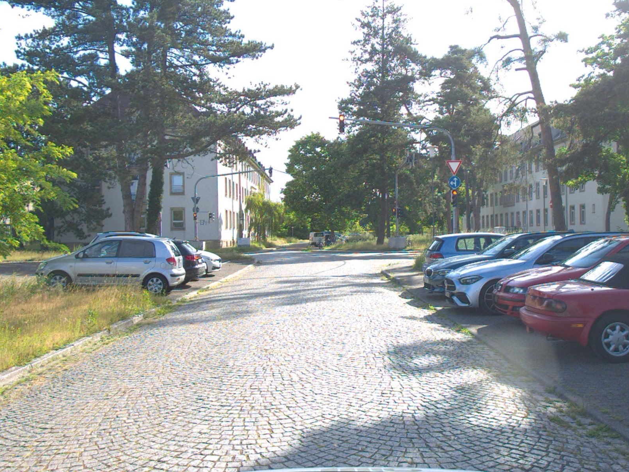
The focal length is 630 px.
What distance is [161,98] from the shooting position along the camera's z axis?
3773 cm

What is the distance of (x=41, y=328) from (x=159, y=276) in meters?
6.52

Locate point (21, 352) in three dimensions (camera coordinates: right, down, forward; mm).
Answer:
(-3741, 1417, 8250)

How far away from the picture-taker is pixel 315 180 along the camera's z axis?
71.8m

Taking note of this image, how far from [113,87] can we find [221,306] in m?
21.9

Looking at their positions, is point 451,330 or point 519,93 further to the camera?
point 519,93

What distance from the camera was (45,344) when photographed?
875 centimetres

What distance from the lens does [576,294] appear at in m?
7.52

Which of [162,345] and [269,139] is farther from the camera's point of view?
[269,139]

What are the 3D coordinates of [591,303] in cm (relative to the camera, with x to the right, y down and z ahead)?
(329, 76, 745)

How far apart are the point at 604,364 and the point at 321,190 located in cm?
6902

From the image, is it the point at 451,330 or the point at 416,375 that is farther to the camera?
the point at 451,330

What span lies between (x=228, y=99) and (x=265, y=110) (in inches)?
103

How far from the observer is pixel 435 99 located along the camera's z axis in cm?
5518

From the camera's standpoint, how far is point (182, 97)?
1580 inches

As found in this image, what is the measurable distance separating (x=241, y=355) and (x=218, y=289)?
1173 centimetres

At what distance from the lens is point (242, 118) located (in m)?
32.9

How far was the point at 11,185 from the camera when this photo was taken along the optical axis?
16611 mm

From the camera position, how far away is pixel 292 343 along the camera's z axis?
9050 millimetres

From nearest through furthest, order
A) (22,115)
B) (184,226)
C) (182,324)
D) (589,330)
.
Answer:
(589,330) → (182,324) → (22,115) → (184,226)

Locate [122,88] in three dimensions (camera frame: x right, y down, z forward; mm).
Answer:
(-9910, -7241, 33066)

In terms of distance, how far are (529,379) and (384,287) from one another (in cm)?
1157

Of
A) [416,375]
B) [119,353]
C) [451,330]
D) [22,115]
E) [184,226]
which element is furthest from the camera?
[184,226]
